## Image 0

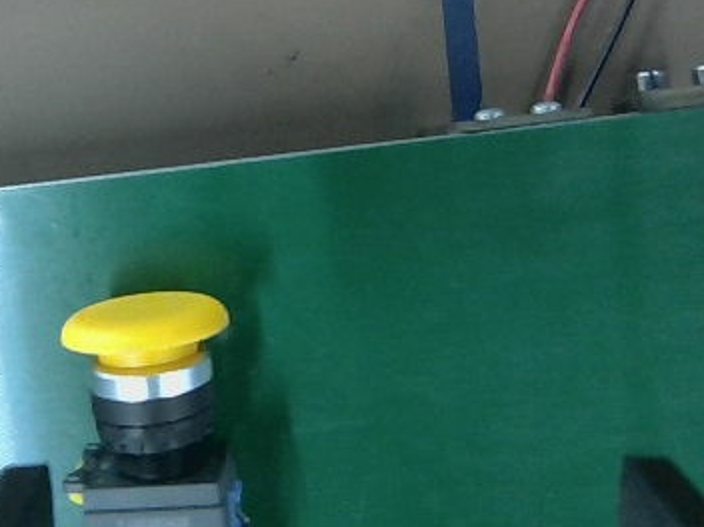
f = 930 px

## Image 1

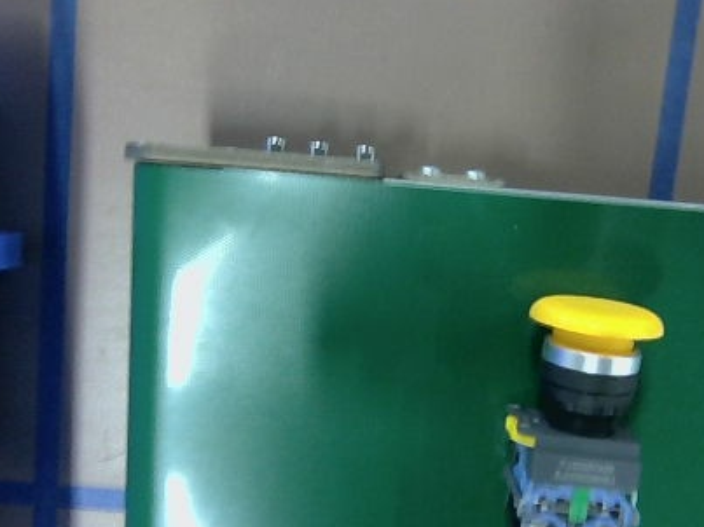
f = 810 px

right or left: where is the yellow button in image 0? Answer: left
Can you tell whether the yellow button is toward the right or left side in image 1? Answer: right
